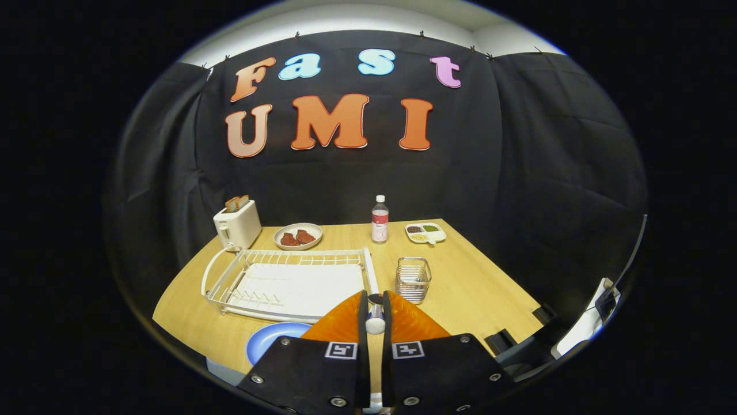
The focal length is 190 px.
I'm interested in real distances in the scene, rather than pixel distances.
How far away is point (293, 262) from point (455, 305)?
478mm

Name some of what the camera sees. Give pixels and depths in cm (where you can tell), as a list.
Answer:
- clear plastic bottle (379, 219)
- worktop (477, 282): 42.9 cm
- spoon (375, 319)
- white toaster (236, 225): 52.5 cm
- white divided tray (425, 232): 71.8 cm
- shallow round dish (297, 236): 69.3 cm

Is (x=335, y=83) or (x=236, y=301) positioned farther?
(x=335, y=83)

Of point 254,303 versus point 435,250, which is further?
point 435,250

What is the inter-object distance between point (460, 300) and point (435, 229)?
0.400m

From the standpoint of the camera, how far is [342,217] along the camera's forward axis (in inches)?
36.15

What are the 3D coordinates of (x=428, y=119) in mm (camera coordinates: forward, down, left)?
(764, -527, -265)

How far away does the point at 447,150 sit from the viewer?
833mm

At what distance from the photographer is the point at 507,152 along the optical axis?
763mm

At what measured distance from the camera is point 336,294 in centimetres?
42.0

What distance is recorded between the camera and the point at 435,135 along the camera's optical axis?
2.623 ft

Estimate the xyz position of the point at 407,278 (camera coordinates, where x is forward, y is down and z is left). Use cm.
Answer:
(42.9, 17.4, -8.3)

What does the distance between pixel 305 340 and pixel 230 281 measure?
0.521m

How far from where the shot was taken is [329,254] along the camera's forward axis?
20.43 inches

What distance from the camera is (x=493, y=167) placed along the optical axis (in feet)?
2.723

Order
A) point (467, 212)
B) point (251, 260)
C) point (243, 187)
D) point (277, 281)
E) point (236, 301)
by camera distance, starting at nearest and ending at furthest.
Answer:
point (236, 301), point (277, 281), point (251, 260), point (243, 187), point (467, 212)

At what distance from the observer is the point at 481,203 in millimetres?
912

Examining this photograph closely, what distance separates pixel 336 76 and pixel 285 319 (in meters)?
1.036
